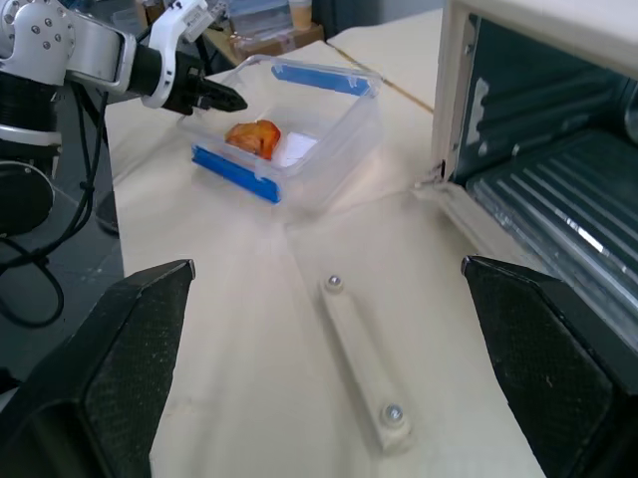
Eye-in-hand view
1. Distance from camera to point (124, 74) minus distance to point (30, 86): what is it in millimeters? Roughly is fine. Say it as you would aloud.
sixty millimetres
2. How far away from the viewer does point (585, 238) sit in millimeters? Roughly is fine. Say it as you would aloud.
two hundred sixty-eight millimetres
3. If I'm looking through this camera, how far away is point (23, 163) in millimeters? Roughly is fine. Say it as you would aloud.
two hundred ninety millimetres
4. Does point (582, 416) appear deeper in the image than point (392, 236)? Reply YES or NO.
NO
